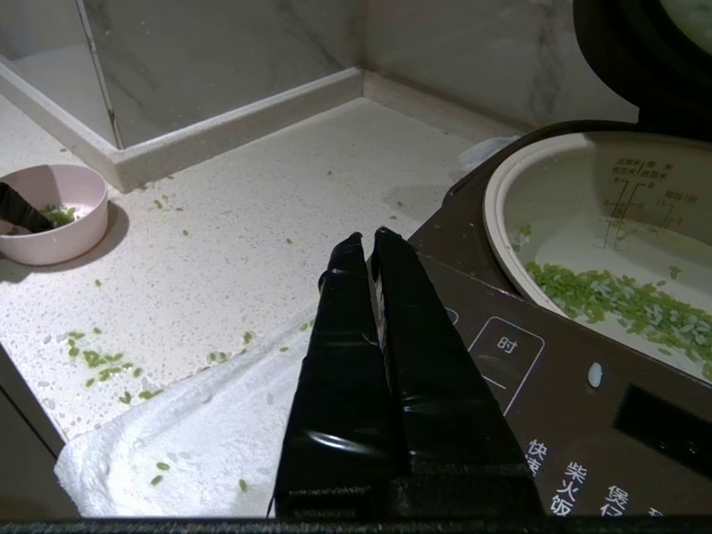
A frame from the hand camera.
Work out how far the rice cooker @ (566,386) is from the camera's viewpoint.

Maybe 0.14 m.

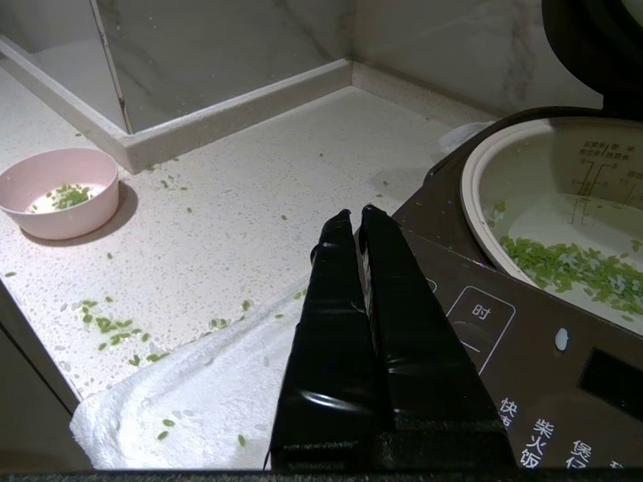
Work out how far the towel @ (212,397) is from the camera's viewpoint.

Maybe 0.32 m.

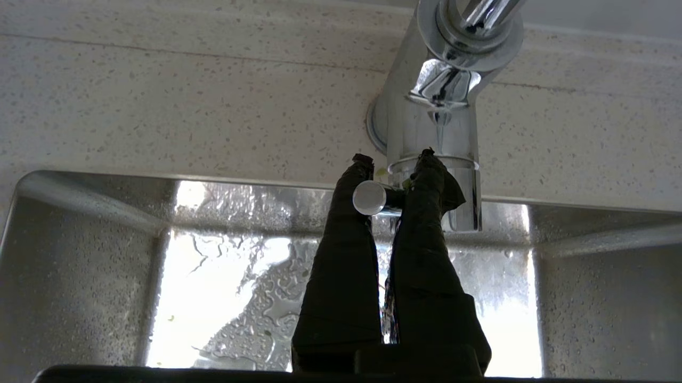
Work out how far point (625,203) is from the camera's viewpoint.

Maybe 0.24 m.

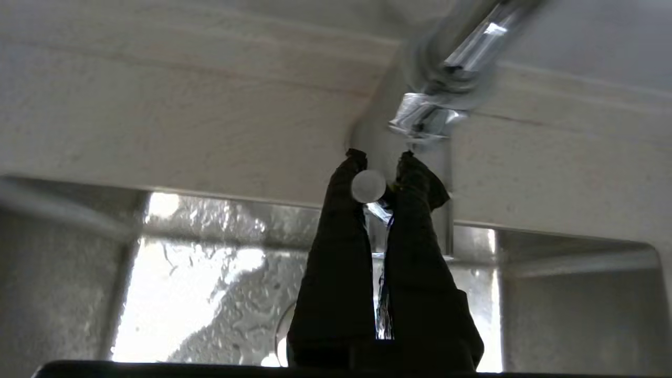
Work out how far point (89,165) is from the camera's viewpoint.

Maybe 0.21 m.

